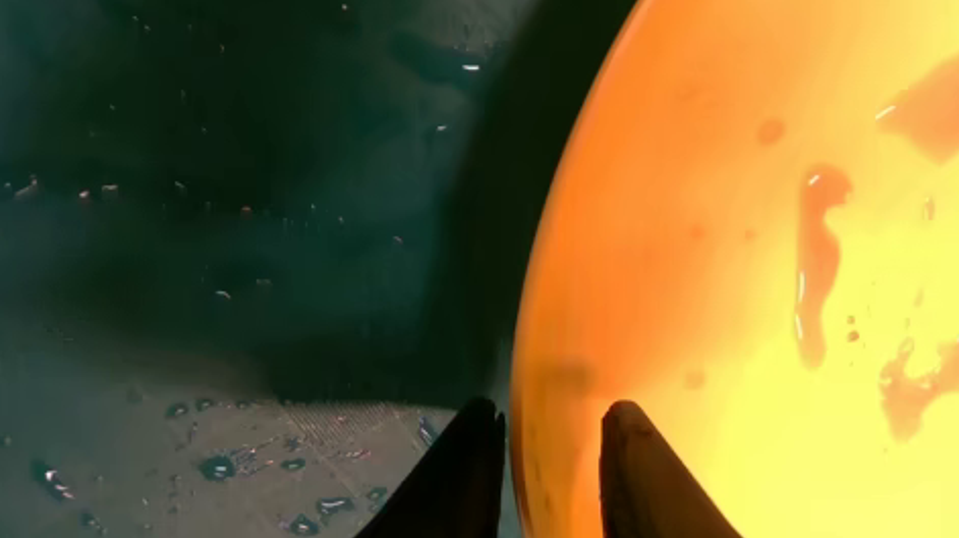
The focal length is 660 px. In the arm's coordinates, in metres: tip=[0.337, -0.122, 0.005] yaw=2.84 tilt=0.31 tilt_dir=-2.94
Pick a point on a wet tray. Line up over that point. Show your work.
Wet tray: pixel (143, 135)
Going straight down, the gripper lands at: (531, 396)
Offset right in the image ≈ -0.047 m
Offset up in the image ≈ 0.044 m
Image right, in the arm's axes = (cos(yaw), sin(yaw)) = (cos(2.84), sin(2.84)) = (-0.955, 0.297)
Image up, in the arm's axes = (-sin(yaw), cos(yaw)) = (-0.297, -0.955)
Move = offset right * image right + offset up * image up = -0.047 * (-0.955, 0.297) + 0.044 * (-0.297, -0.955) = (0.032, -0.056) m
Goal = tip + move = (0.337, -0.122) + (0.032, -0.056) = (0.369, -0.178) m
Distance to move = sqrt(0.032^2 + (-0.056)^2) = 0.064 m
Lined up before moving (within 0.02 m)? 0.064 >= 0.02, so no
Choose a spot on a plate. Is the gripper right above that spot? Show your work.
Plate: pixel (876, 178)
Going straight down, the gripper lands at: (531, 396)
Offset right in the image ≈ 0.064 m
Offset up in the image ≈ 0.030 m
Image right, in the arm's axes = (cos(yaw), sin(yaw)) = (cos(2.84), sin(2.84)) = (-0.955, 0.297)
Image up, in the arm's axes = (-sin(yaw), cos(yaw)) = (-0.297, -0.955)
Move = offset right * image right + offset up * image up = 0.064 * (-0.955, 0.297) + 0.030 * (-0.297, -0.955) = (-0.070, -0.010) m
Goal = tip + move = (0.337, -0.122) + (-0.070, -0.010) = (0.267, -0.132) m
Distance to move = sqrt((-0.070)^2 + (-0.010)^2) = 0.071 m
Lined up (within 0.02 m)? 0.071 >= 0.02, so no
